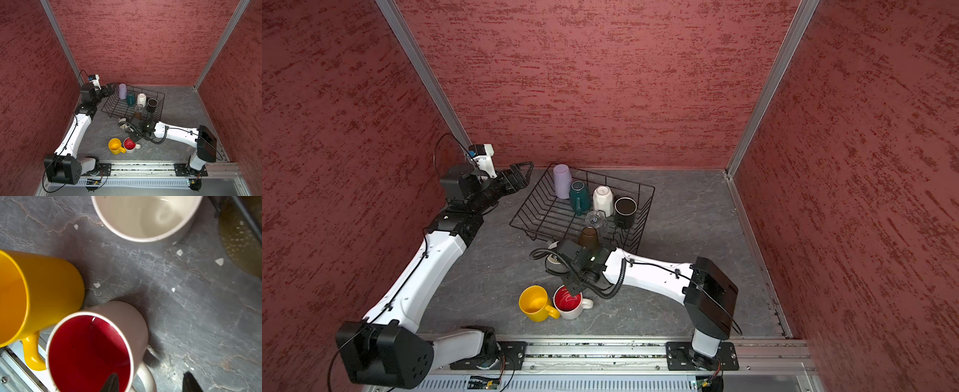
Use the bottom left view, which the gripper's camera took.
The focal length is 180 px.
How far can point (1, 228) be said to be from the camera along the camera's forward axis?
27.0cm

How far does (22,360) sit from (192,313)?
254 millimetres

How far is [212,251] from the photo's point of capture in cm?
19.7

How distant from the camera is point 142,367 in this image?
19.3 cm

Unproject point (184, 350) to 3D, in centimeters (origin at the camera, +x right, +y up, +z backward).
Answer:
(6.8, -6.6, -21.7)

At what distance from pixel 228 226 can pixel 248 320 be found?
12.5 cm

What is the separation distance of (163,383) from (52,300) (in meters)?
0.163

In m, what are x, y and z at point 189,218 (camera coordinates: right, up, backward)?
(0.038, 0.046, -0.107)

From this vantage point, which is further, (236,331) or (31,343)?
(236,331)

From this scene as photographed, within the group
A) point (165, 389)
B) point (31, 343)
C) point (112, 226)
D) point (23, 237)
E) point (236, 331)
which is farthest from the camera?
point (23, 237)

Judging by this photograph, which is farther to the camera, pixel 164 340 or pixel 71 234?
pixel 71 234

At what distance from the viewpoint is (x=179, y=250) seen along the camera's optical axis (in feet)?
0.678

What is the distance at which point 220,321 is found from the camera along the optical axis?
0.202m

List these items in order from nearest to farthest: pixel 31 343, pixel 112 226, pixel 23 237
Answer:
1. pixel 112 226
2. pixel 31 343
3. pixel 23 237

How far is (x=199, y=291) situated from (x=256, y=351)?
0.304 feet

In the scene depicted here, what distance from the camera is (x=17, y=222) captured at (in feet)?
0.860

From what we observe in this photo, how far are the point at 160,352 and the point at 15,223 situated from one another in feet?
0.864

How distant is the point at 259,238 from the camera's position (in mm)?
86

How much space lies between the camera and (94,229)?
23.3 centimetres

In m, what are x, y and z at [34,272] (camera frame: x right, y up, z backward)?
(-0.084, 0.018, -0.162)

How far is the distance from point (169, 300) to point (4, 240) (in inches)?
9.86

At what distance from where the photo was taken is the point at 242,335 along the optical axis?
197 mm

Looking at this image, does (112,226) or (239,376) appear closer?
(112,226)
